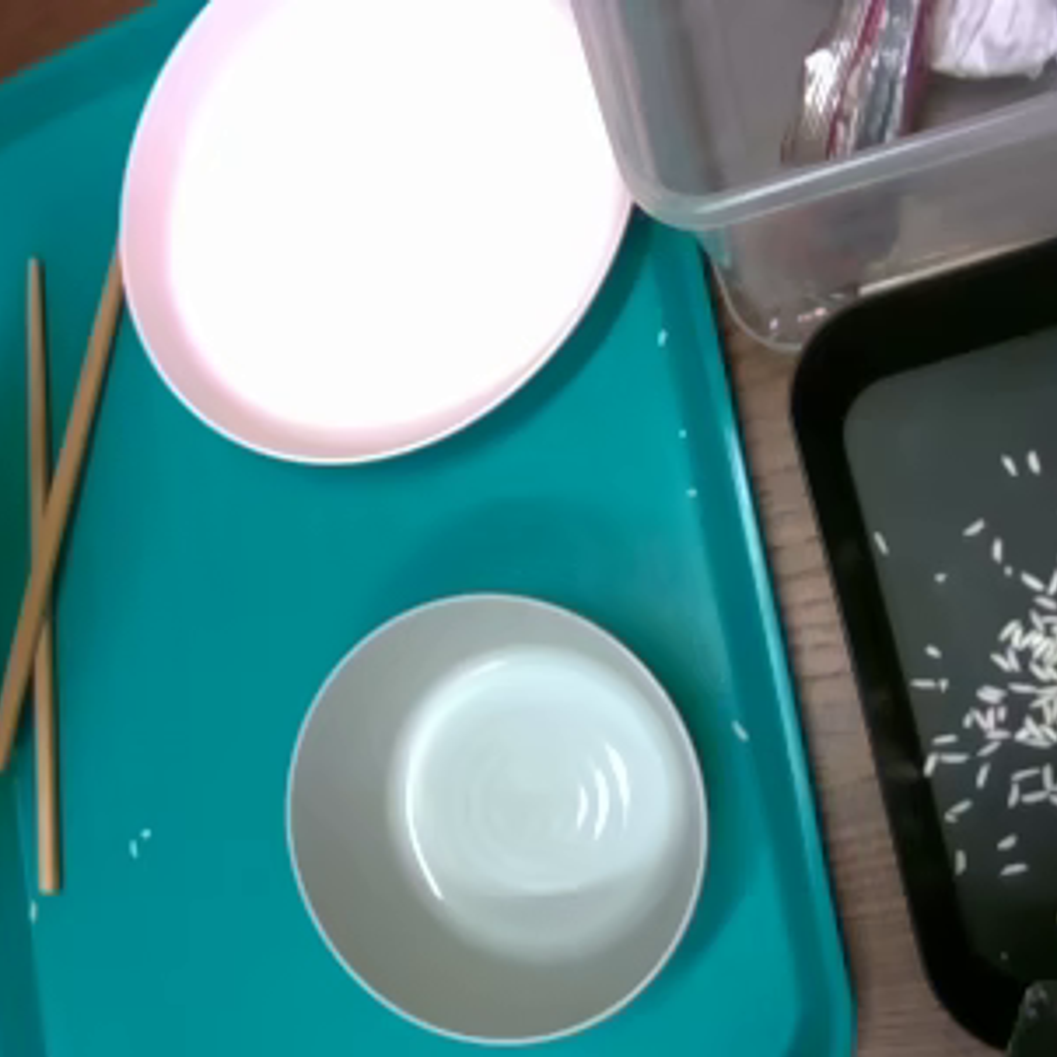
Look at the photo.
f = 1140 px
How far should the jaws open to grab the white bowl @ [491, 789]? Answer: 11.7 cm
Estimate how far from the lens the white bowl @ [491, 789] is. Answer: 34.7 cm
Find the depth of the black tray. Answer: 30.6 cm
